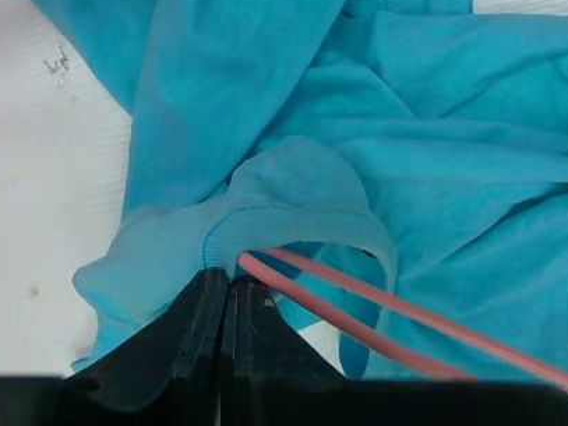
in the picture how much farther away pixel (138, 90) is than pixel (163, 358)
In m, please. Reply in plain English. Along the viewing axis, pixel (138, 90) lies beyond pixel (163, 358) by 0.187 metres.
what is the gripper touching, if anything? its black tips are at the neckline of the teal garment, right by the ends of the pink bars.
Checking: how far is the t-shirt near (366, 88) from my camera right now? In m, please. Reply in plain English. The distance between the lens and the t-shirt near (366, 88) is 0.273 metres.
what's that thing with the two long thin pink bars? it looks like a pink clothes hanger.
What is the distance between the camera and pixel (469, 111)? In m, please. Reply in plain English. The depth at pixel (469, 111) is 0.289 metres.
Determine the distance from the t-shirt near (366, 88) to pixel (138, 90). In m, please. Reply in plain English. Pixel (138, 90) lies at a distance from the t-shirt near (366, 88) of about 0.113 metres.
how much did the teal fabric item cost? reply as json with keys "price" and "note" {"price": null, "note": "can't tell the price from a photo"}
